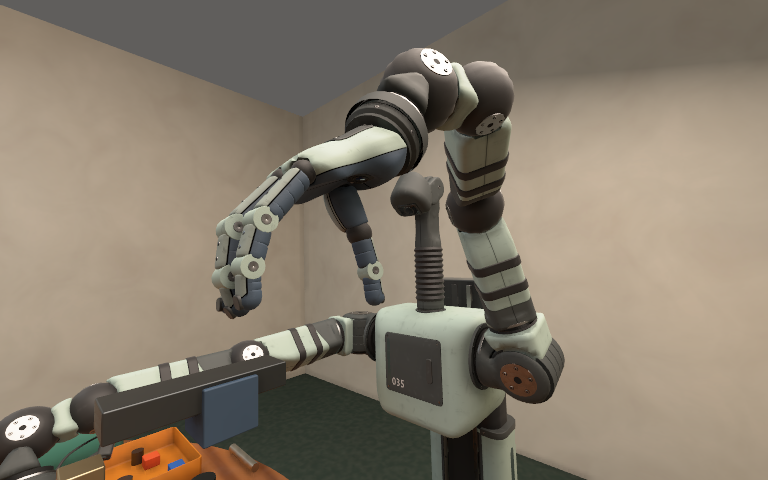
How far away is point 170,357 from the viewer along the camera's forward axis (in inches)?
104.45

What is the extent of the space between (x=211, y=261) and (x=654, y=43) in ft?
11.443

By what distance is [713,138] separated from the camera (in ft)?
4.851

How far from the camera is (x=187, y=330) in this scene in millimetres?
2758

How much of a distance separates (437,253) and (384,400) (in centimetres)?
34.8

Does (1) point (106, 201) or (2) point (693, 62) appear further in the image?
(1) point (106, 201)

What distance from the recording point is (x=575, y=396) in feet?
5.967

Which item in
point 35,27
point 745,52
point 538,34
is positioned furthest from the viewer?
point 35,27

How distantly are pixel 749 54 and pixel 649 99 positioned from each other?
1.169 ft

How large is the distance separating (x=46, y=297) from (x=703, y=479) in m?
3.904

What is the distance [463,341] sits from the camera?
23.40 inches

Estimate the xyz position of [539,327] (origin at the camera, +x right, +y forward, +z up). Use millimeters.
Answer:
(257, 522, -145)

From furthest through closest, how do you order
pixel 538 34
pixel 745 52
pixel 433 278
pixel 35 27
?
pixel 35 27 → pixel 538 34 → pixel 745 52 → pixel 433 278

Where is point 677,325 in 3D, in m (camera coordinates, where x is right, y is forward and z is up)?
(1.430, 1.541, -0.417)

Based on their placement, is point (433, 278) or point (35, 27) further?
point (35, 27)

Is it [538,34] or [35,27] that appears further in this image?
[35,27]

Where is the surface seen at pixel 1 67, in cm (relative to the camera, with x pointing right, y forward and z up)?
(-250.0, 206.7, 112.8)

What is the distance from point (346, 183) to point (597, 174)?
201.1 cm

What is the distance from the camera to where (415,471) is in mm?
1876

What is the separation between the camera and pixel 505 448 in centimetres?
72.9

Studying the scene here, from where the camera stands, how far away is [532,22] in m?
2.043

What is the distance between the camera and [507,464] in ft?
2.391

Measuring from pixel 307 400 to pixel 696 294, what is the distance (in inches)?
112.15
